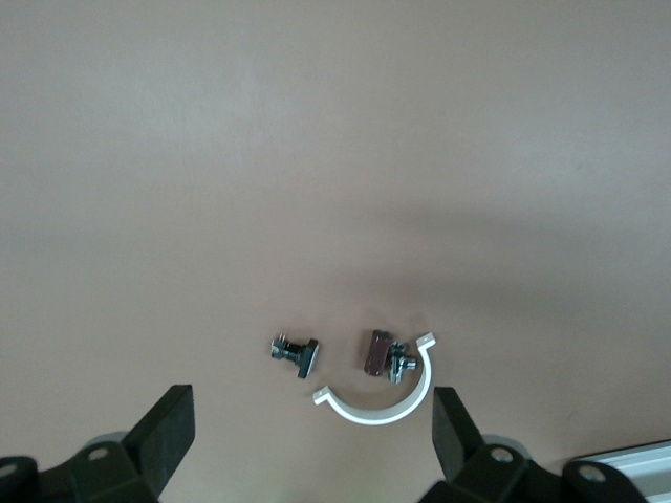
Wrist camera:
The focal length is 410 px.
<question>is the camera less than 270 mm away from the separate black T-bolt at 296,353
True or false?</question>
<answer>False.</answer>
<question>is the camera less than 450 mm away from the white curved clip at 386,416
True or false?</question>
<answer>False.</answer>
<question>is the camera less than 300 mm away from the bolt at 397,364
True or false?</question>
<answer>False.</answer>
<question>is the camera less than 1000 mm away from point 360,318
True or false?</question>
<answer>True.</answer>
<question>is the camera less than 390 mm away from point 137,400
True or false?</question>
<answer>False.</answer>
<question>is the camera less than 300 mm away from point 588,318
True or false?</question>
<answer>False.</answer>
